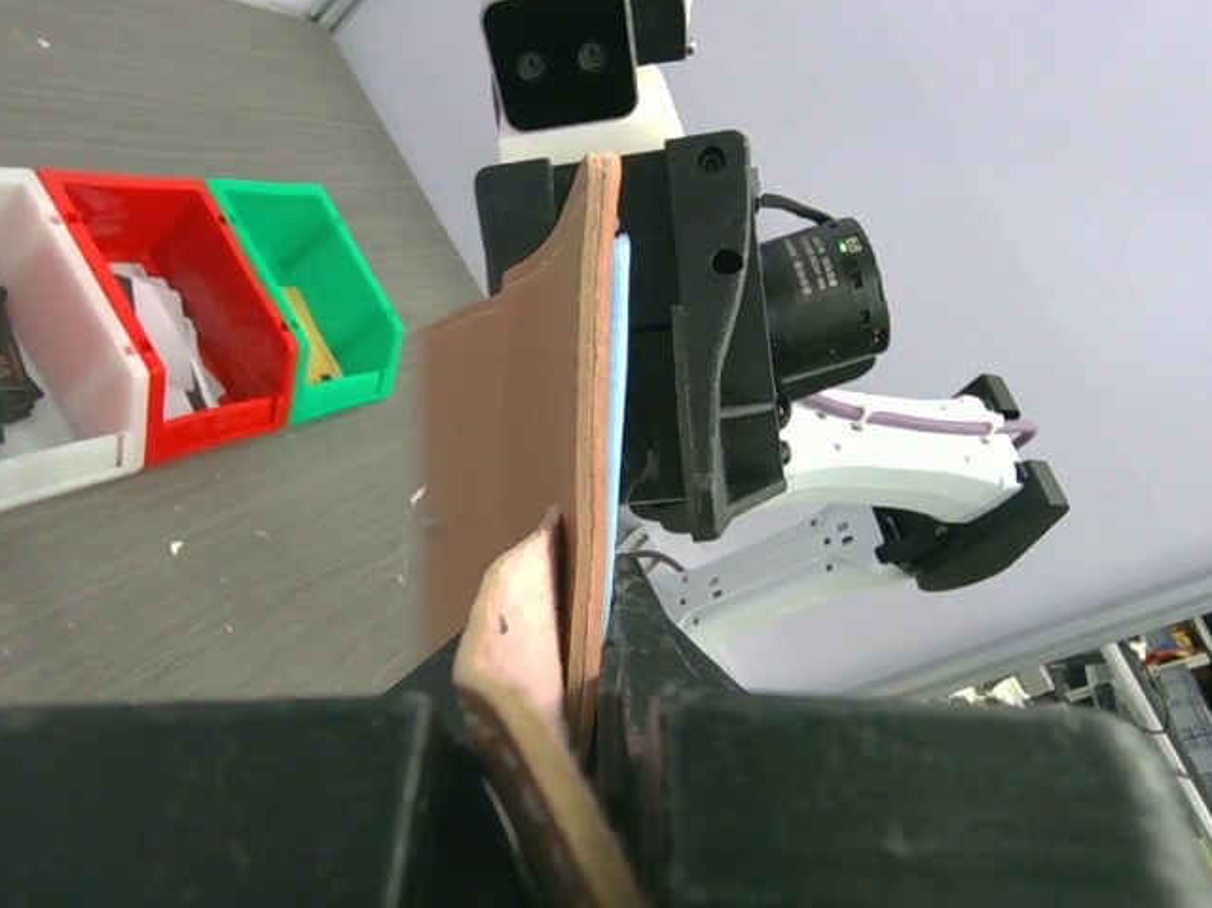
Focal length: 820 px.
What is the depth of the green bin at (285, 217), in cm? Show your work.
Actual size ≈ 18.5 cm
Edges: (281, 182), (357, 404)
Size in pixels = √((357 − 281)² + (404 − 182)²) = 235 px
Depth = focal length × actual size / size in pixels = 820 × 18.5 / 235 = 64.6 cm
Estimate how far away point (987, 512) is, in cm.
47.5
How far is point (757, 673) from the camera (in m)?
0.981
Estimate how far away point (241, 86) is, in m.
0.794
